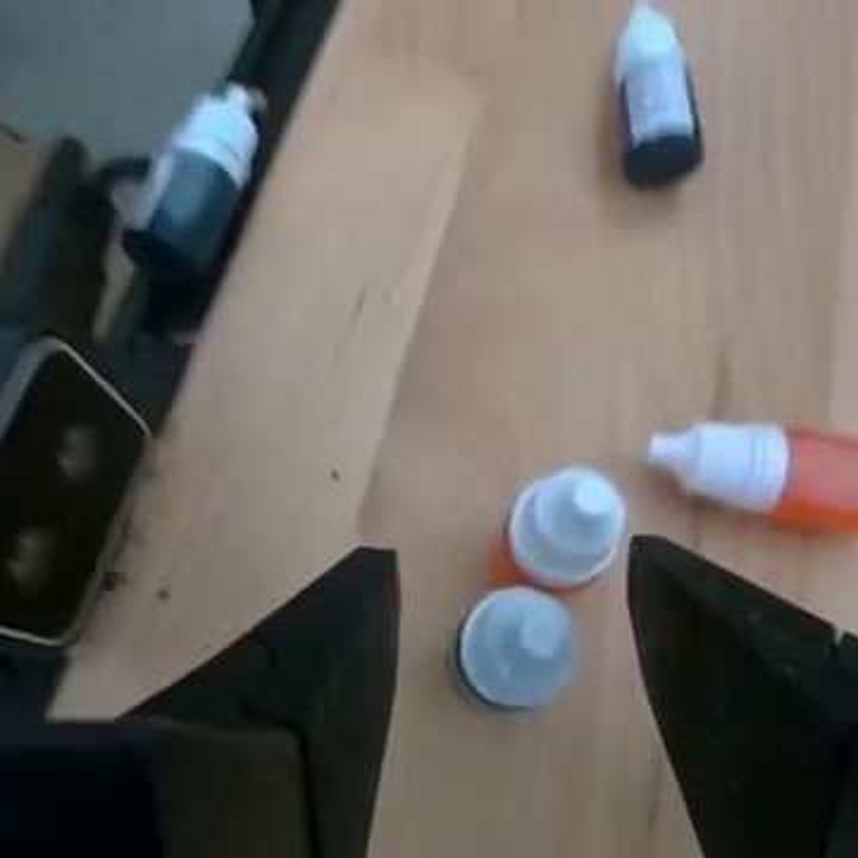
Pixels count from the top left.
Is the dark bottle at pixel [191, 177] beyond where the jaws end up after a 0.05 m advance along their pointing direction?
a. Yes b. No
a
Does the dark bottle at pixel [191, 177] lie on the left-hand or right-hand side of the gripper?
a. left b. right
a
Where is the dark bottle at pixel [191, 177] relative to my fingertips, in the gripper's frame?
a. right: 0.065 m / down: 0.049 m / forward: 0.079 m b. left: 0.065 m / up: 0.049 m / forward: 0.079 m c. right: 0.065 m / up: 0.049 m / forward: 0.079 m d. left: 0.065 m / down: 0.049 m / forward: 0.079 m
b
